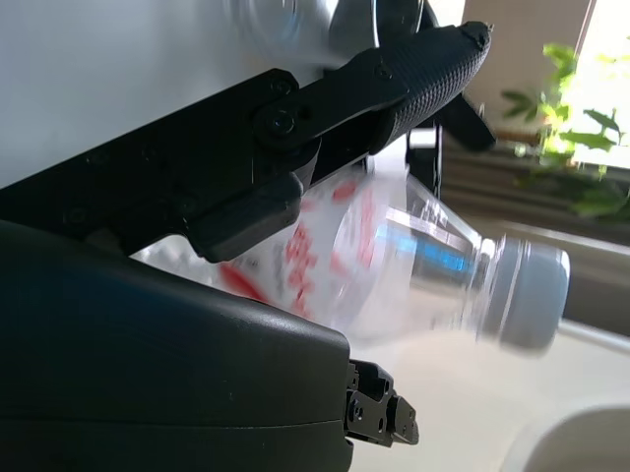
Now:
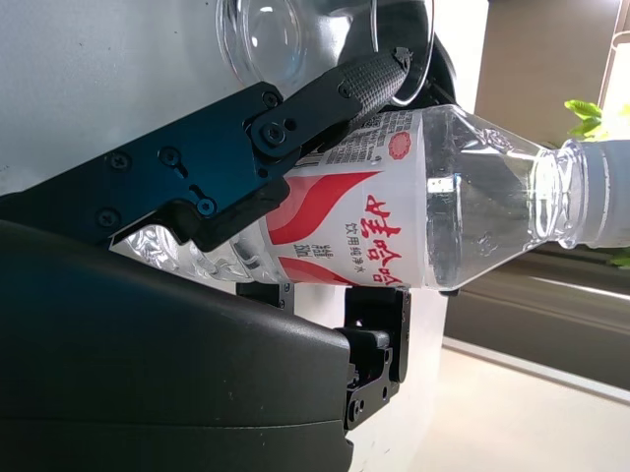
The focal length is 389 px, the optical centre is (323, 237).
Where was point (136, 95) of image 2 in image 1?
[155, 61]
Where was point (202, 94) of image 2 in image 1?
[210, 56]
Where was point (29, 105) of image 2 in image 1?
[69, 75]
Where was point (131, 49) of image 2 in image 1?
[149, 17]
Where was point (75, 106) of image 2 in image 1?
[105, 74]
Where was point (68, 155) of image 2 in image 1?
[102, 119]
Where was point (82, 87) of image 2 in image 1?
[110, 55]
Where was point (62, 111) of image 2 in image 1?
[95, 79]
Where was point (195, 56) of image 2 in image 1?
[203, 20]
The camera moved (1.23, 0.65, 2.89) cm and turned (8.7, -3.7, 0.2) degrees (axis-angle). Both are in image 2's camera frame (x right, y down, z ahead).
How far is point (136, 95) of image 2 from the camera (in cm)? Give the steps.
In image 1: (155, 61)
Lens distortion: small
With the camera's turn undone = (155, 61) rotated by (-8.7, 3.7, -0.2) degrees = (192, 132)
Disparity in x = 192 − 136 = 56 px
Pixels from centre = 192 − 323 = -131 px
Depth = (focal length × move right − pixels from centre × move ahead) / disparity = (389 × 1.23 − (-131) × 2.89) / 56 = (478.47 − (-378.59)) / 56 = 857.06 / 56 = 15.3 cm
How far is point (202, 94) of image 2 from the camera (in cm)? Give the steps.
In image 1: (210, 56)
Lens distortion: small
With the camera's turn undone = (210, 56) rotated by (-8.7, 3.7, -0.2) degrees = (242, 126)
Disparity in x = 242 − 202 = 40 px
Pixels from centre = 242 − 323 = -81 px
Depth = (focal length × move right − pixels from centre × move ahead) / disparity = (389 × 1.23 − (-81) × 2.89) / 40 = (478.47 − (-234.09)) / 40 = 712.56 / 40 = 17.8 cm
